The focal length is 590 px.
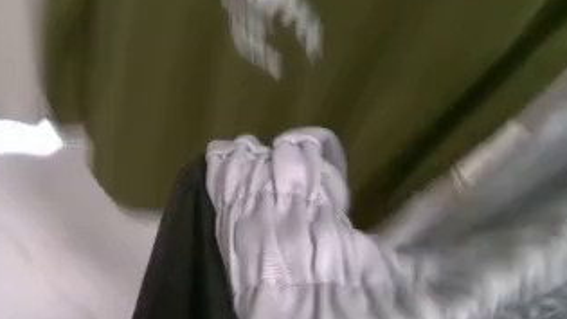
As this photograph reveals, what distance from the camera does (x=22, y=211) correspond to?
44.87 inches

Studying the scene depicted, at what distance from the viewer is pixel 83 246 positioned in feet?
3.699

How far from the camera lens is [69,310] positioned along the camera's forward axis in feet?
3.365

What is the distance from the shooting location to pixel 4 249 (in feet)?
3.514

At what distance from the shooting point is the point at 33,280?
104.4cm

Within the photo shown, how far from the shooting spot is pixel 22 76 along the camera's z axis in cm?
112.9

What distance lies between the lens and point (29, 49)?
3.577 feet

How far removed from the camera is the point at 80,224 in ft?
3.803

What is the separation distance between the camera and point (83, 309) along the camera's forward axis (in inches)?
40.71
